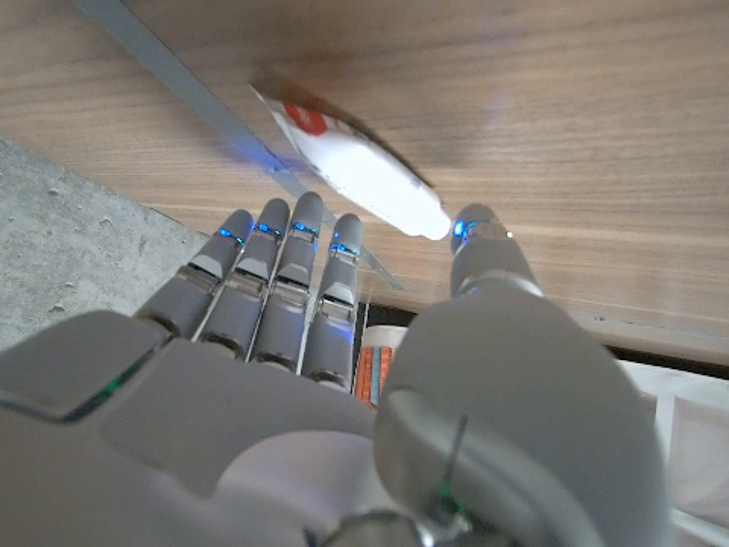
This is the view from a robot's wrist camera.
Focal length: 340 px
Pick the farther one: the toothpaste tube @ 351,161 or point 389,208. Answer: Point 389,208.
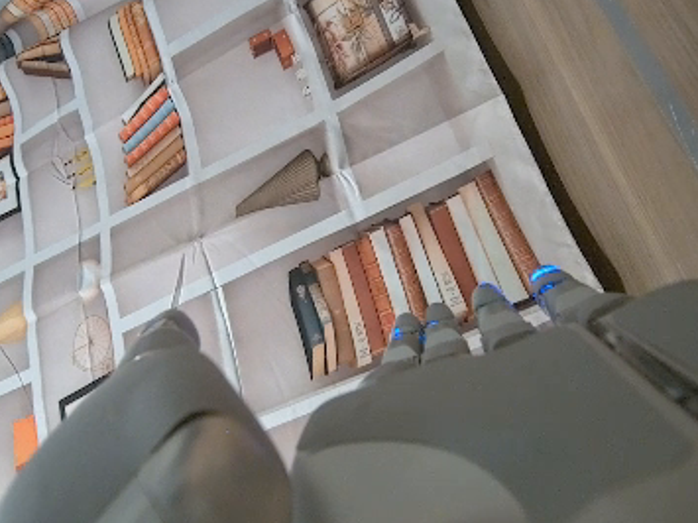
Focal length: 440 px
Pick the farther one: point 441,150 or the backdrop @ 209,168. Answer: The backdrop @ 209,168.
